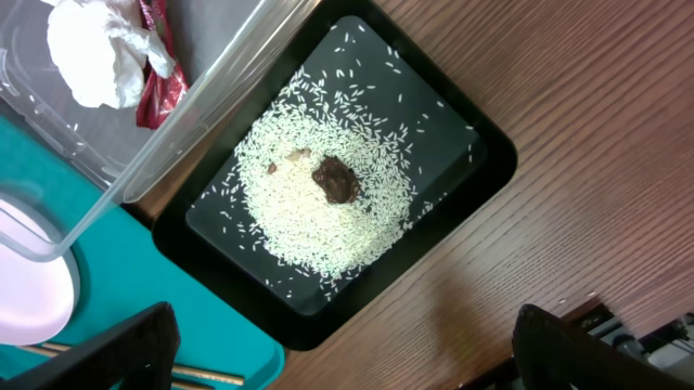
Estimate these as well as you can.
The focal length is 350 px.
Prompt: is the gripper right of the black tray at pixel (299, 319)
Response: Yep

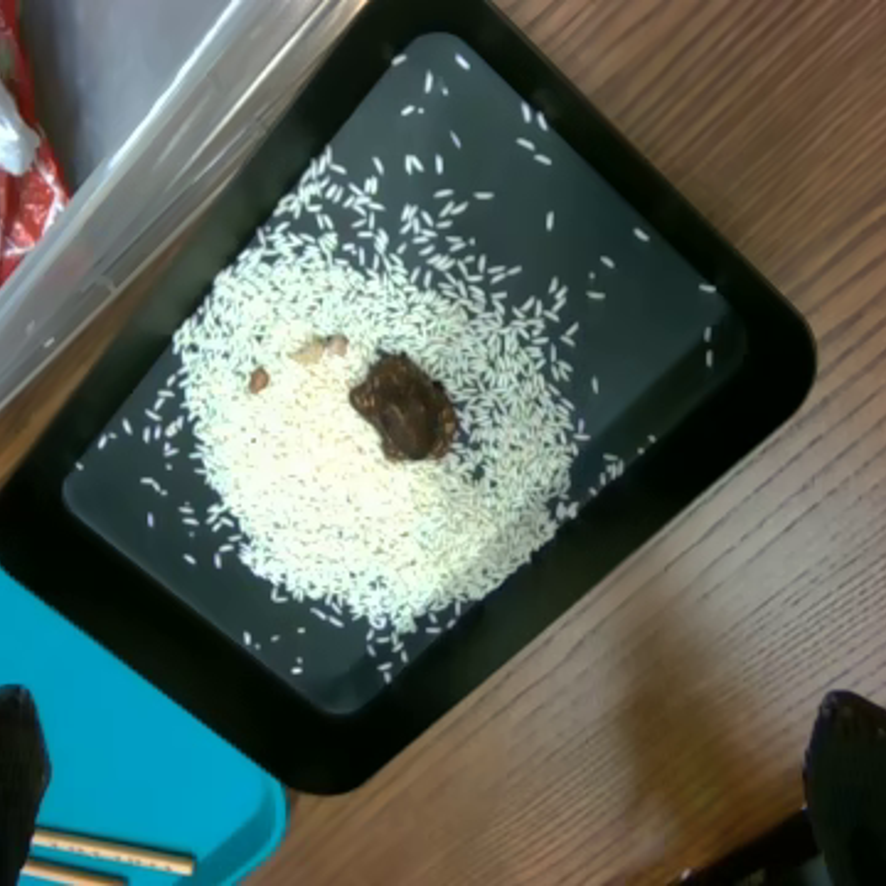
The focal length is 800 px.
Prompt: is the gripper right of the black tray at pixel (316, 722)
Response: Yep

